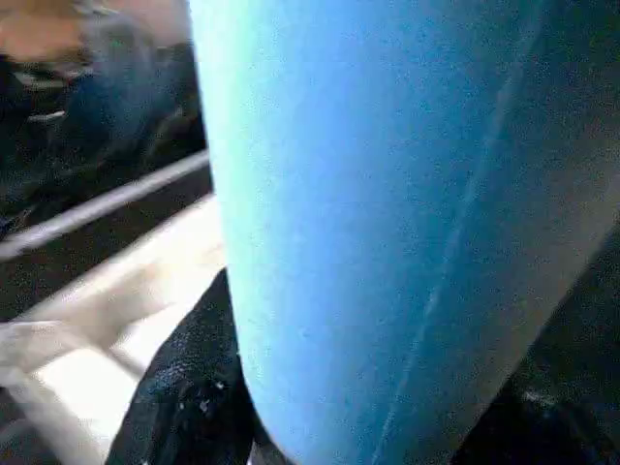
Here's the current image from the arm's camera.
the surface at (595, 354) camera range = 11 inches.
